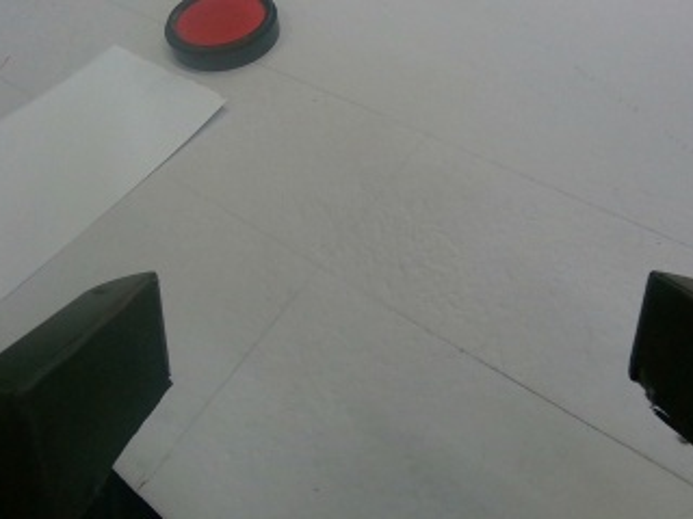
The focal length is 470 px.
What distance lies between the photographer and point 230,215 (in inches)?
8.80

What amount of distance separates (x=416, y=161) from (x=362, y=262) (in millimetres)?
63

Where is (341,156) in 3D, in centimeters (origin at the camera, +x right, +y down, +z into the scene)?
(-0.3, -5.1, 23.6)

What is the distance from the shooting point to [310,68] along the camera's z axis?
274 millimetres

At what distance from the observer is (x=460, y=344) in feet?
0.594

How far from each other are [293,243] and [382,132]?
0.255ft

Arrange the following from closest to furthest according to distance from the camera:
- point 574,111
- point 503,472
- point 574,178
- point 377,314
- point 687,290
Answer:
1. point 687,290
2. point 503,472
3. point 377,314
4. point 574,178
5. point 574,111

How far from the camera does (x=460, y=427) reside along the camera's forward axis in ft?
0.544

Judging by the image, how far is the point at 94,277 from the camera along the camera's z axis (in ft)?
0.696

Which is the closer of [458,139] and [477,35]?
[458,139]

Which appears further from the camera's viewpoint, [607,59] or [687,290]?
[607,59]

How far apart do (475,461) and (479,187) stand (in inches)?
4.74

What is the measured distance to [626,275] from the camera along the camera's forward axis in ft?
0.621

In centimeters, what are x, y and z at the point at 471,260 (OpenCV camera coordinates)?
(5.3, 0.0, 19.9)

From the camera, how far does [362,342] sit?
18.5cm

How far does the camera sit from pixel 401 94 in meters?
0.256

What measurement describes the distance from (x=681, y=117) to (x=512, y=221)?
0.361 ft
